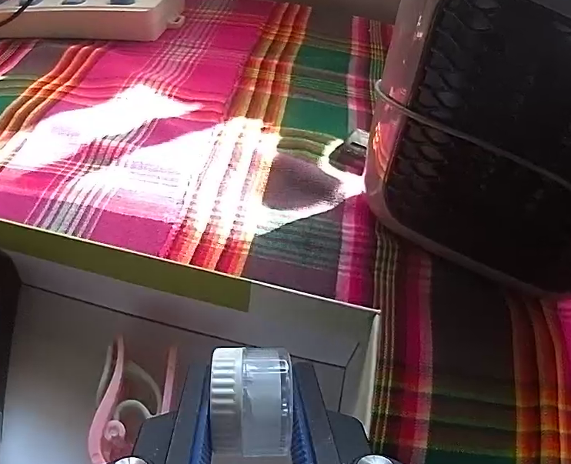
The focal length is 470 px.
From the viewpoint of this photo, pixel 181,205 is 200 mm away.
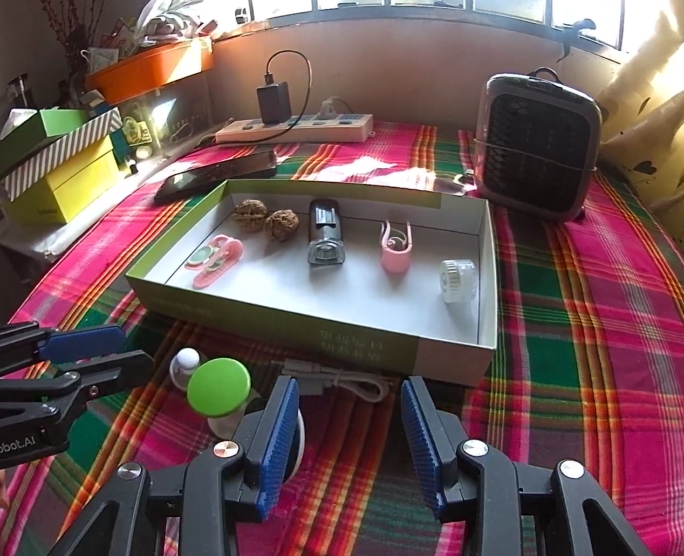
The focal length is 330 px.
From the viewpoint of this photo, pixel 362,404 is 164 mm away.
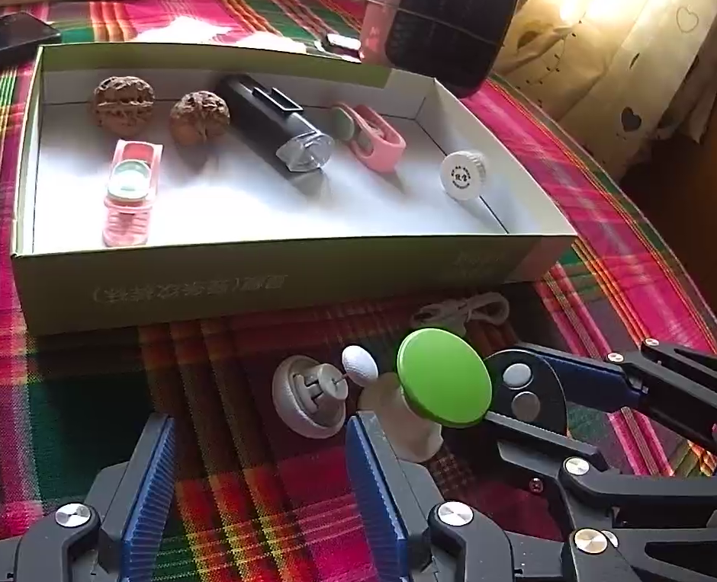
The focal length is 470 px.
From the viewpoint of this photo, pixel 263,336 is 153 mm away.
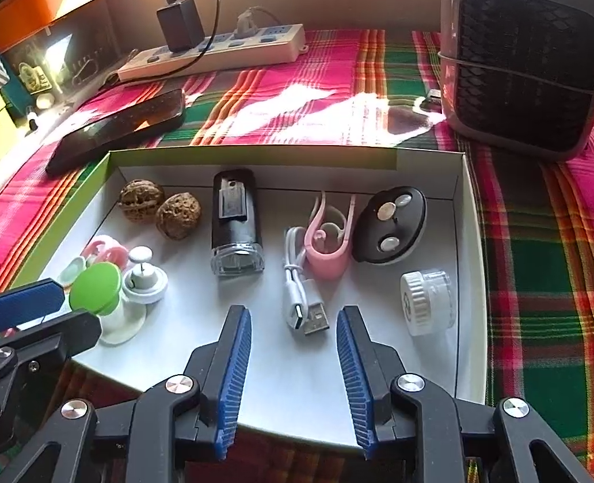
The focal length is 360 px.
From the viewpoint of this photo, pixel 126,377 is 155 mm away.
